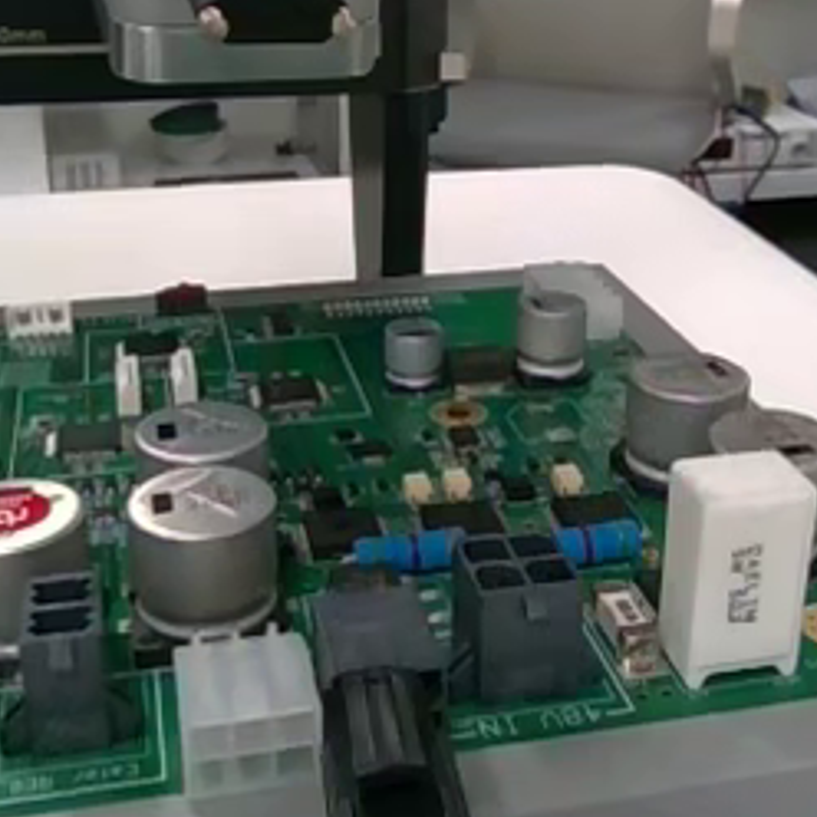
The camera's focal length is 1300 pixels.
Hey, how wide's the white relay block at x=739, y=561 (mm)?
16
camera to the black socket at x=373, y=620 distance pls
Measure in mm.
139
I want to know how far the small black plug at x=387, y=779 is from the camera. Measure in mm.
118
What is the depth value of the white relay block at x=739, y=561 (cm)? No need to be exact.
14
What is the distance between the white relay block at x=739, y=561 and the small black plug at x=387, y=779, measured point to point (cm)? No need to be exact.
5
